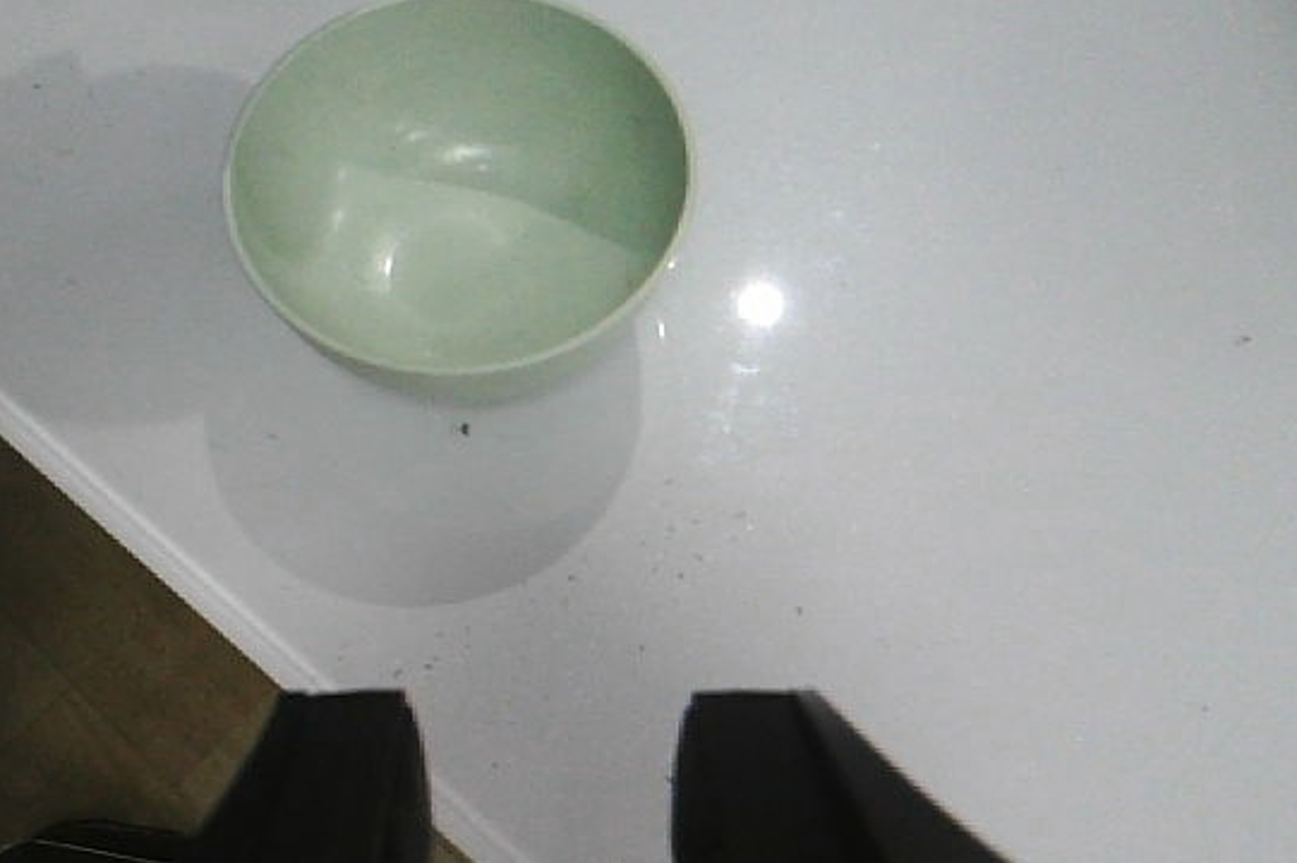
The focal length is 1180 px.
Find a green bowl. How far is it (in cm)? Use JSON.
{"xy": [459, 169], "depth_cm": 40.1}
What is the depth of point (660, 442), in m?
0.362
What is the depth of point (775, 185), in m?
0.402
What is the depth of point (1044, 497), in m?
0.352
